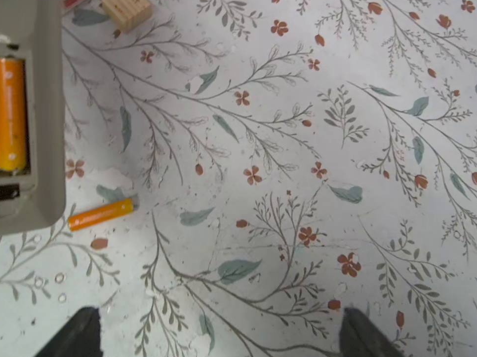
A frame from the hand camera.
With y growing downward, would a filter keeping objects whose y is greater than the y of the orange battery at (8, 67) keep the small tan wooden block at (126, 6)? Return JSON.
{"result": "no"}
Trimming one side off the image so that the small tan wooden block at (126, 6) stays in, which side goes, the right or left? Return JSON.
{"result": "right"}
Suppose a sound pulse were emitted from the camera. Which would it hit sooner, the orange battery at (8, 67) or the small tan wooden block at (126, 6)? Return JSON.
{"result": "the orange battery"}
